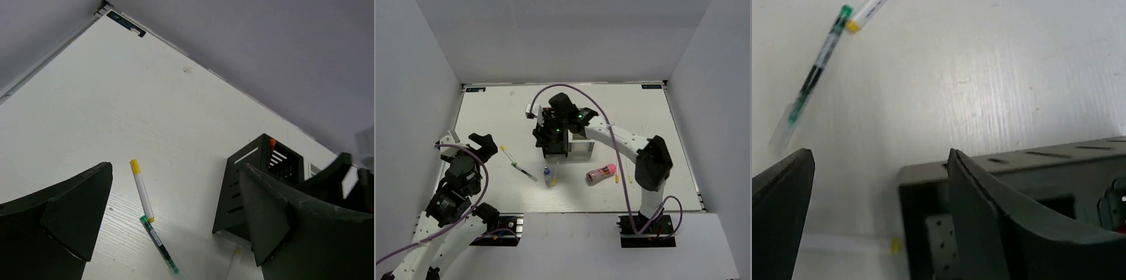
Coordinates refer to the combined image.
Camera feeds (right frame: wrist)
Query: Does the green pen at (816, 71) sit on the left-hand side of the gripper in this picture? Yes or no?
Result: yes
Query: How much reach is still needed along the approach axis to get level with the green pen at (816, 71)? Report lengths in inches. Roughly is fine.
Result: about 6 in
